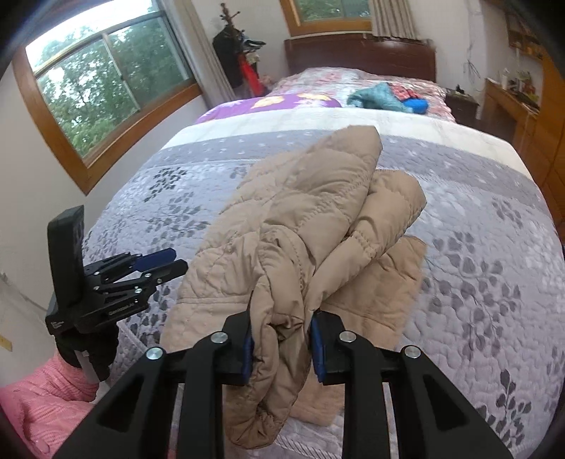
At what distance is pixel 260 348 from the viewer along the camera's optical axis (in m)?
0.082

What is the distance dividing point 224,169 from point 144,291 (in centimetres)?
43.8

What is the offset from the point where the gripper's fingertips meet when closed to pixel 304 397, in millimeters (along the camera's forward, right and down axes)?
(69, 25, 140)

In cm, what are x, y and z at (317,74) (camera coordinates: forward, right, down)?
(184.8, 39.7, -182.2)

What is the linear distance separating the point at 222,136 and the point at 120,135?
1262 millimetres

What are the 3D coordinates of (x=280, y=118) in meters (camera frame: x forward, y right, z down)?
(0.668, -0.004, -0.425)

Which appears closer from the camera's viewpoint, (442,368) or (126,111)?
(442,368)

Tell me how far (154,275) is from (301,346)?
0.563 ft

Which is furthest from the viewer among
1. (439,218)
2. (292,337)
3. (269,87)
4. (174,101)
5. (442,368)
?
(269,87)

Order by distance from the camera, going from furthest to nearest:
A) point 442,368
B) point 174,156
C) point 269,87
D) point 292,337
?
point 269,87, point 174,156, point 442,368, point 292,337

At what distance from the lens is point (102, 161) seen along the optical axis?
111.4 centimetres

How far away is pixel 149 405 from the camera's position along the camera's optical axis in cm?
4.1

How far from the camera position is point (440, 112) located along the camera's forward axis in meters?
1.076

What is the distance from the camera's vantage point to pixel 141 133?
1346 mm

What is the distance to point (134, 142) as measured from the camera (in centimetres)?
131.2

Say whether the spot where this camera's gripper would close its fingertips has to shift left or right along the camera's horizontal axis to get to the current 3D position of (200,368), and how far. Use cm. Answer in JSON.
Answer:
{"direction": "left", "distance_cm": 2.8}

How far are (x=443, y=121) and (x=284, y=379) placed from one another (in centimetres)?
77.9

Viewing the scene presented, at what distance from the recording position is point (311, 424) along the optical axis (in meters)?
0.178

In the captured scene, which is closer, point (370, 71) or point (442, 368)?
point (442, 368)

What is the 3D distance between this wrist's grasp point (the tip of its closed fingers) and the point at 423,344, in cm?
20.9

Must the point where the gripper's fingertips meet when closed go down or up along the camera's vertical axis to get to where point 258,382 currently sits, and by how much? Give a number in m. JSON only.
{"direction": "down", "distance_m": 0.024}

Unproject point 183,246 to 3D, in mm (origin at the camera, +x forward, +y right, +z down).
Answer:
(410, -199, 11)

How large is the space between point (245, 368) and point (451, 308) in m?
0.284

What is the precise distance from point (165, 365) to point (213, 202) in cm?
43.9

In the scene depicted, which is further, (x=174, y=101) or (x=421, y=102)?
(x=174, y=101)

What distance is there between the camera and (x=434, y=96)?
1283mm

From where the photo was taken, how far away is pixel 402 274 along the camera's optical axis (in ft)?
0.801
